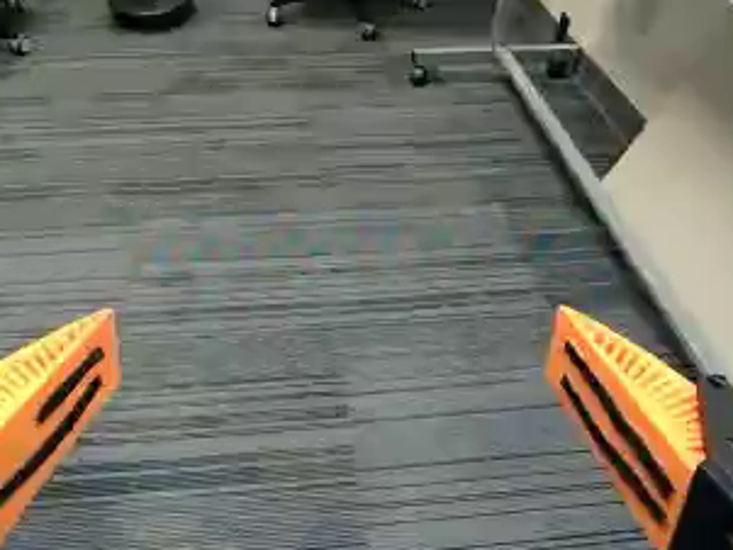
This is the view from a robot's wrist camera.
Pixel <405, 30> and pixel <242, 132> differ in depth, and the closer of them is pixel <242, 132>.
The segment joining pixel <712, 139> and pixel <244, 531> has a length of 111.6 centimeters.
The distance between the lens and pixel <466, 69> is 195.2 centimeters.
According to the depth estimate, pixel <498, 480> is 104.6 centimeters from the camera.
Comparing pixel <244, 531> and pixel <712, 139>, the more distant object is pixel <712, 139>.
